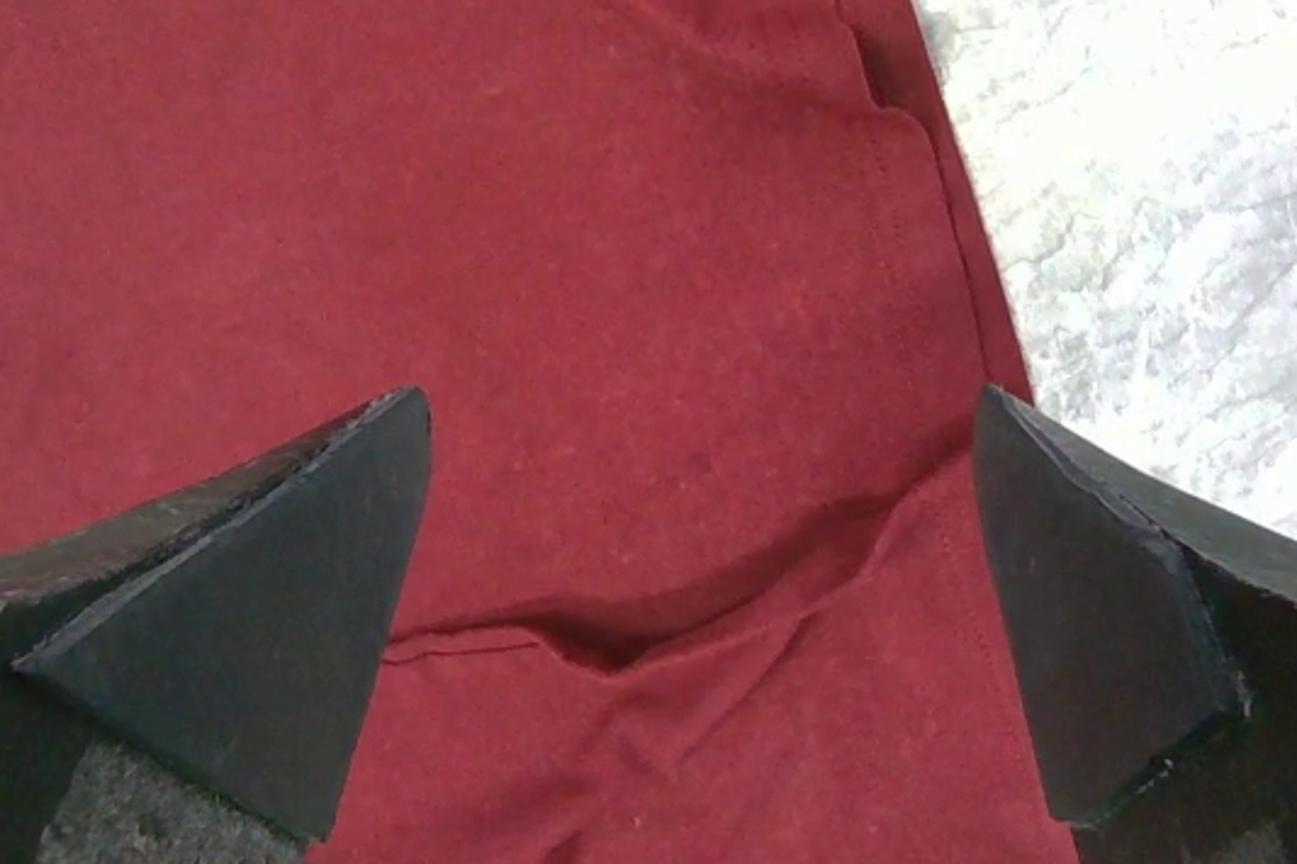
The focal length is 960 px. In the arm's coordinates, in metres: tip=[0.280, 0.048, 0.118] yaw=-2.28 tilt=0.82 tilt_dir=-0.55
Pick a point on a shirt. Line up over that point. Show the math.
Shirt: pixel (665, 205)
Where the gripper would land: (782, 337)
Error right in the image ≈ -0.033 m
Error up in the image ≈ 0.035 m
Image right, in the arm's axes = (cos(yaw), sin(yaw)) = (cos(-2.28), sin(-2.28)) = (-0.651, -0.759)
Image up, in the arm's axes = (-sin(yaw), cos(yaw)) = (0.759, -0.651)
Move = error right × image right + error up × image up = -0.033 × (-0.651, -0.759) + 0.035 × (0.759, -0.651) = (0.048, 0.002) m
Goal = tip + move = (0.280, 0.048) + (0.048, 0.002) = (0.328, 0.050) m
Length of the move = √(0.048² + 0.002²) = 0.048 m
Lined up before moving (within 0.02 m)? 0.048 ≥ 0.02, so no
